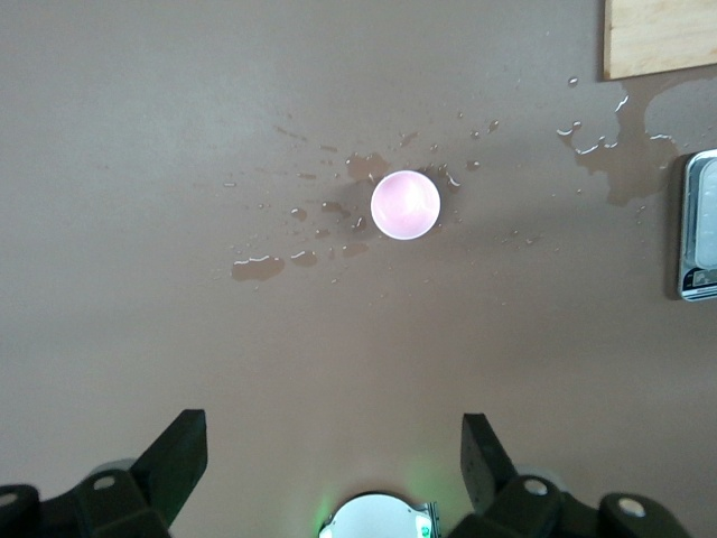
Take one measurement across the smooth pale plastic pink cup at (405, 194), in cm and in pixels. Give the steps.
Real span ≈ 7.9 cm
Edge pixels: (405, 170), (405, 239)
Apparent span = 239 − 170 = 69 px
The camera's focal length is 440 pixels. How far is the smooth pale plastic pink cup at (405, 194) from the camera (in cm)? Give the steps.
Depth = focal length × real span / apparent span = 440 × 7.9 / 69 = 50.4 cm
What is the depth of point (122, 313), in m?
0.60
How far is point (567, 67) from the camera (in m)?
0.52
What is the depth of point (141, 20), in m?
0.49
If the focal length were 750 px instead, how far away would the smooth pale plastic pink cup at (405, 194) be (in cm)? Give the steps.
Depth = focal length × real span / apparent span = 750 × 7.9 / 69 = 85.9 cm
